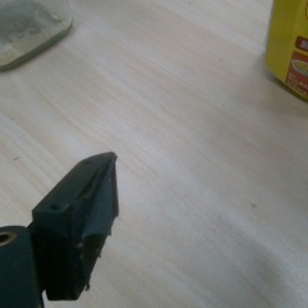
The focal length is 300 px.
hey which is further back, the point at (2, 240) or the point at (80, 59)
point at (80, 59)
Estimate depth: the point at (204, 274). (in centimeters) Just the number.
12.6
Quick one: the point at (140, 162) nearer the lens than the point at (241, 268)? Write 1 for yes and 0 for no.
0
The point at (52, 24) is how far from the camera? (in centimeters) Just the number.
22.4
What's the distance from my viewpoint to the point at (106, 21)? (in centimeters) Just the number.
22.5
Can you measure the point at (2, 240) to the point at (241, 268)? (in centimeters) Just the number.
9.6
